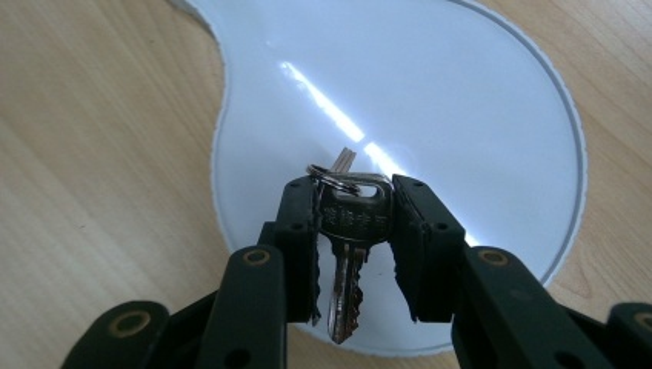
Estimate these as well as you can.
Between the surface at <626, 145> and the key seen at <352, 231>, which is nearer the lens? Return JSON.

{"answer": "key seen at <352, 231>"}

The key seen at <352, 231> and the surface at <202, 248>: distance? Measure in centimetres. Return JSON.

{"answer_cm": 10}

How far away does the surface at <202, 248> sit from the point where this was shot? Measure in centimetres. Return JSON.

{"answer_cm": 17}

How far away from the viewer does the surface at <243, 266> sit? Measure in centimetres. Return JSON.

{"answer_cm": 7}

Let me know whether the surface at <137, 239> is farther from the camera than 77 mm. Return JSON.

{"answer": true}

